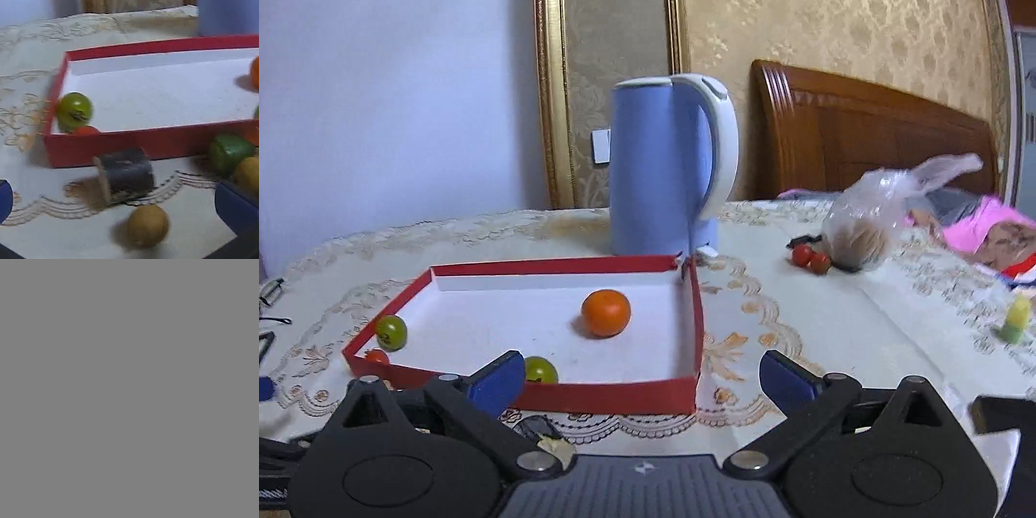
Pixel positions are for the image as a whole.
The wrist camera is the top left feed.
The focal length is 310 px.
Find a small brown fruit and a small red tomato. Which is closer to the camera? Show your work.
Small brown fruit: at (147, 225), depth: about 17.1 cm
Small red tomato: at (87, 129), depth: about 25.2 cm
Comparison: 17.1 < 25.2
Answer: small brown fruit
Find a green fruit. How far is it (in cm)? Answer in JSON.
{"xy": [229, 149], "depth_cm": 21.1}
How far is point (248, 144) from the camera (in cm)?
21.7
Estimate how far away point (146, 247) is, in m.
0.177
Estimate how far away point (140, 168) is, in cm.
19.9
